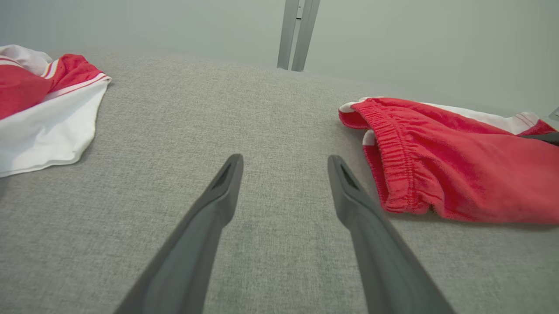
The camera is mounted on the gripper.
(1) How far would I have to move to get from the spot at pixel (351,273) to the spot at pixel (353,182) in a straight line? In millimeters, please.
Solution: about 79 mm
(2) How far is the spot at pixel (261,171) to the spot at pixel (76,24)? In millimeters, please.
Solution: about 708 mm
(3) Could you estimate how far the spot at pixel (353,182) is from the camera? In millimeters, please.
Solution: about 86 mm
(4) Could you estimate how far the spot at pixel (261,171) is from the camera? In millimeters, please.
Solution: about 173 mm
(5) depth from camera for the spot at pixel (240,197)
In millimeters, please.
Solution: about 155 mm
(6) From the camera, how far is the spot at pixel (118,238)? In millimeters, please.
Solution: about 126 mm
